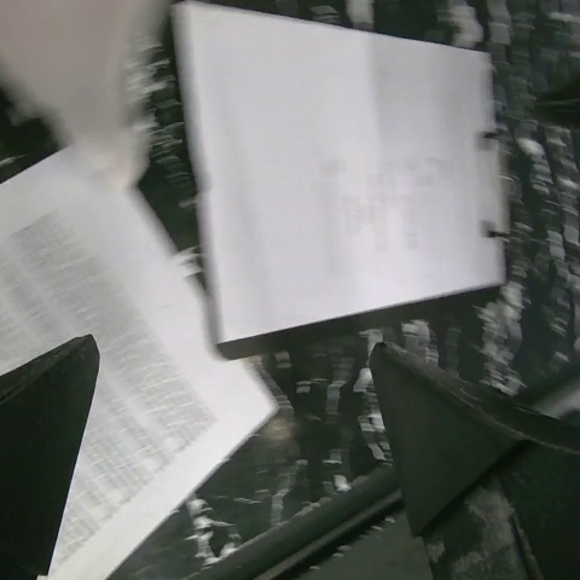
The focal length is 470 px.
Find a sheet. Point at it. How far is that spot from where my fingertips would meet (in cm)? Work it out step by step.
Where the fingertips would meet: pixel (237, 355), depth ≈ 14.9 cm
Sheet: pixel (351, 175), depth ≈ 35.1 cm
Forward = object depth − fingertip depth = 35.1 − 14.9 = 20.2 cm
Right of the fingertips ≈ 8.2 cm
Down from the fingertips ≈ -10.8 cm
Straight-line distance = √(forward² + right² + down²) = √(20.2² + 8.2² + (-10.8)²) = 24.3 cm
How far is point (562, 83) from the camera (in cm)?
26.4
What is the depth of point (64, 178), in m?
0.254
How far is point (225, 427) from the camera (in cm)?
30.5
